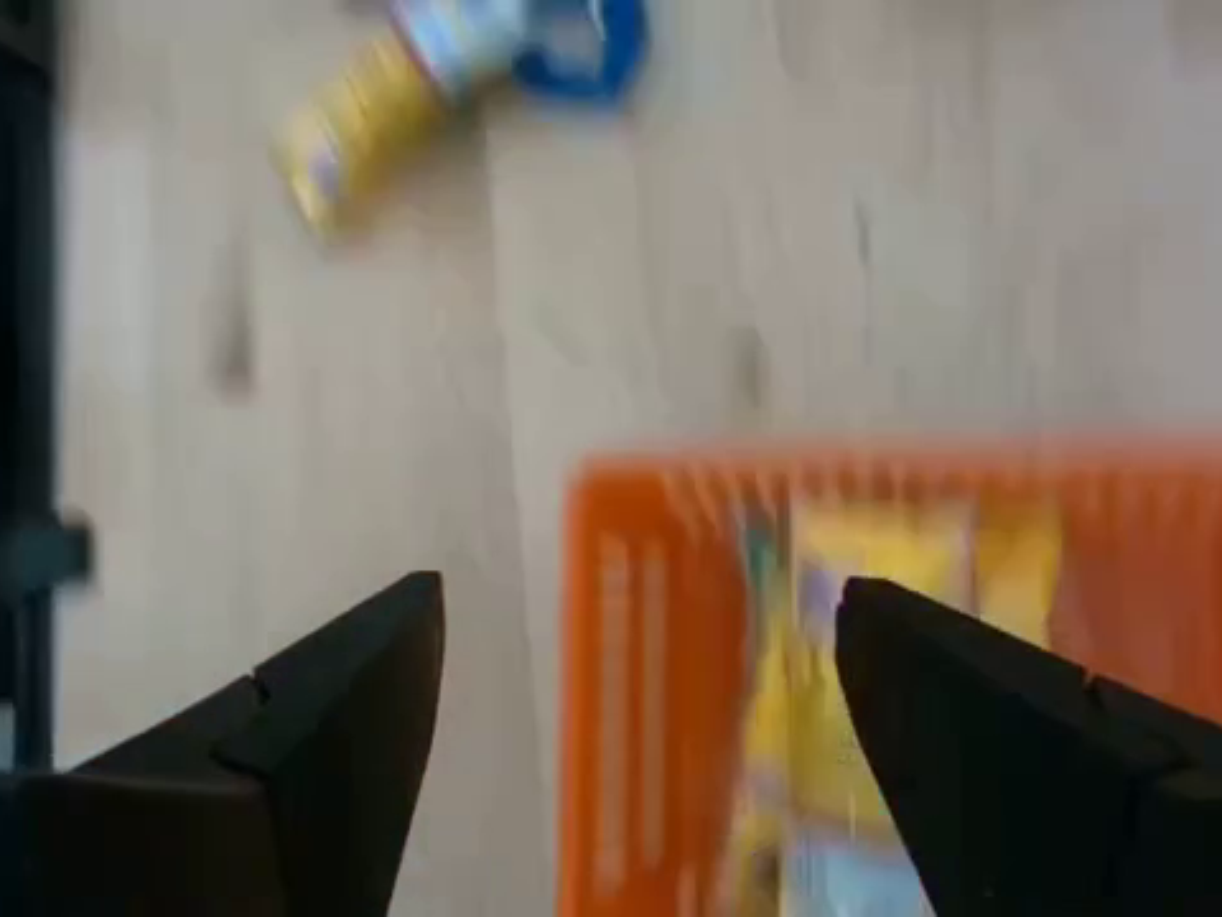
Question: How much jaw opening does the yellow coil require? Measure in centimeters. Number only.
Answer: 3.1

Question: The yellow coil or the orange basket, farther from camera?
Answer: yellow coil

Question: How far is it from the orange basket at x=1210, y=602 over to the yellow coil at x=380, y=110? Measure in centimeters. Number only.
Answer: 26.0

